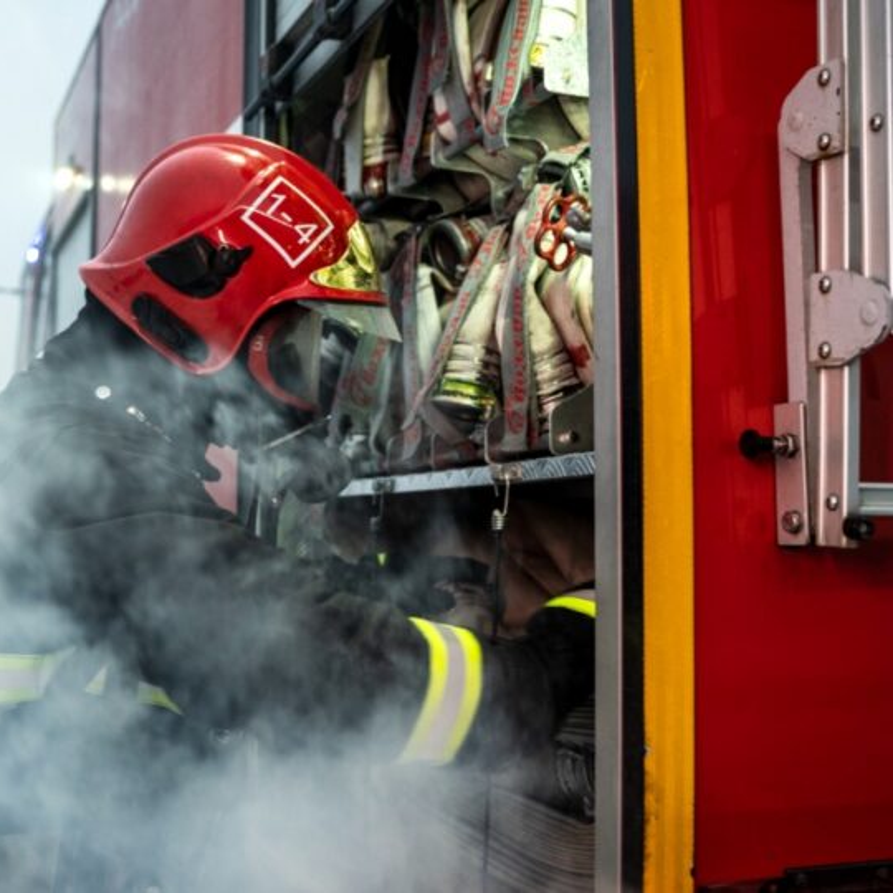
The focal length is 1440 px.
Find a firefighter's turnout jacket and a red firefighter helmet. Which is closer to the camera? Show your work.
Firefighter's turnout jacket: pixel (169, 634), depth: about 129.1 cm
Red firefighter helmet: pixel (235, 253), depth: about 154.0 cm
Compare the depths: 129.1 < 154.0
Closer: firefighter's turnout jacket
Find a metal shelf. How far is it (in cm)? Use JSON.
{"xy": [482, 477], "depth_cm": 158.6}
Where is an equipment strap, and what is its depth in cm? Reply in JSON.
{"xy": [516, 326], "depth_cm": 160.5}
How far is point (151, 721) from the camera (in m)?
1.458
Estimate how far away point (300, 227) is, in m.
1.573
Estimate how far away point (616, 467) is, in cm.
115.0
